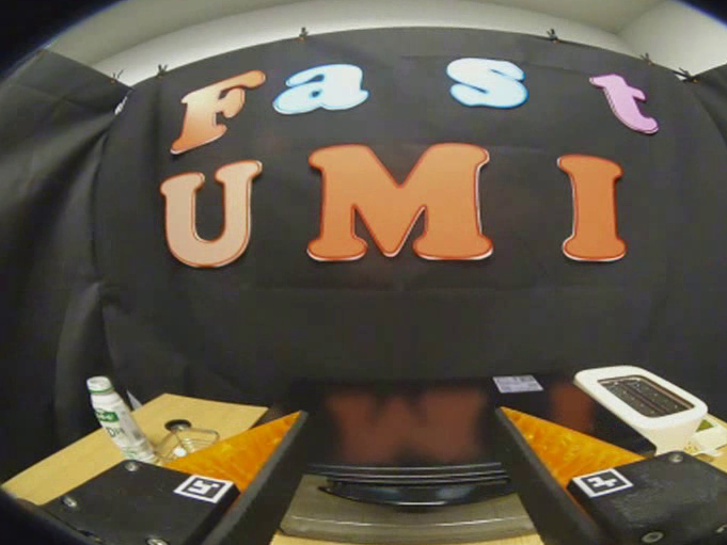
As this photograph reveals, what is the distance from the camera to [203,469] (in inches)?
3.49

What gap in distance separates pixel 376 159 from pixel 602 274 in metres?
0.57

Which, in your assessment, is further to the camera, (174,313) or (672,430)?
(174,313)

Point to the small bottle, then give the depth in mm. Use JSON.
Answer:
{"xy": [120, 419], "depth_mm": 409}

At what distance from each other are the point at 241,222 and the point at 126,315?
531 mm

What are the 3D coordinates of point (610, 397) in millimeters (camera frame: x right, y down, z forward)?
(316, 182, 342)

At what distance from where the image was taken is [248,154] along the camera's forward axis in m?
0.79

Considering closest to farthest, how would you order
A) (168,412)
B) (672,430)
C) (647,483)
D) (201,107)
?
1. (647,483)
2. (672,430)
3. (168,412)
4. (201,107)

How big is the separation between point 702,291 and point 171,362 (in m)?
1.44

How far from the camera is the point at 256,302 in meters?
0.78

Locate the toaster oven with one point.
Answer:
[405, 454]

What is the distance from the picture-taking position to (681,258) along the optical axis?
58.1 cm

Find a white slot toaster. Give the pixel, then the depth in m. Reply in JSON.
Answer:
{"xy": [642, 406], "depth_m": 0.316}

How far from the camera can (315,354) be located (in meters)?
0.75

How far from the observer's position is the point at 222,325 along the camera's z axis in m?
0.80

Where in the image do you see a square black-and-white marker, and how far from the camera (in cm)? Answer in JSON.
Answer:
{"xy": [204, 486], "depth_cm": 7.2}

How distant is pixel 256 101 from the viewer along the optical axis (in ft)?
2.62

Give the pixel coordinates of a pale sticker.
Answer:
(518, 384)

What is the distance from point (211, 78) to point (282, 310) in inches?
33.27

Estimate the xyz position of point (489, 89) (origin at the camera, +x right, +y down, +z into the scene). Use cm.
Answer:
(28.1, -51.1, 68.6)

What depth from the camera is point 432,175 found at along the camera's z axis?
0.70m

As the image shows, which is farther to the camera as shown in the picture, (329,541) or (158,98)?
(158,98)
